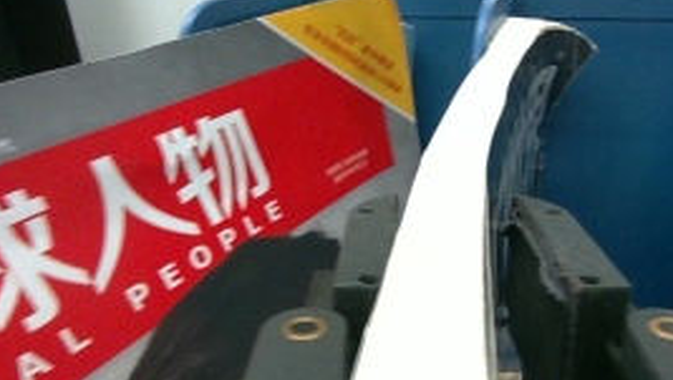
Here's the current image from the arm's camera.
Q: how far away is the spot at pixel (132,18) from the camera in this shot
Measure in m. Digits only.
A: 1.579
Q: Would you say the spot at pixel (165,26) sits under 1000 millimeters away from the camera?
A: No
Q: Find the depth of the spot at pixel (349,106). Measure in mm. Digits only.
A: 195
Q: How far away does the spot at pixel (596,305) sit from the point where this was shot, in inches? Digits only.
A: 2.7
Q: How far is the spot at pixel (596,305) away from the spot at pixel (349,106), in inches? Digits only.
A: 5.4
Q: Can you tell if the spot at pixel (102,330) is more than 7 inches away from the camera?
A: No
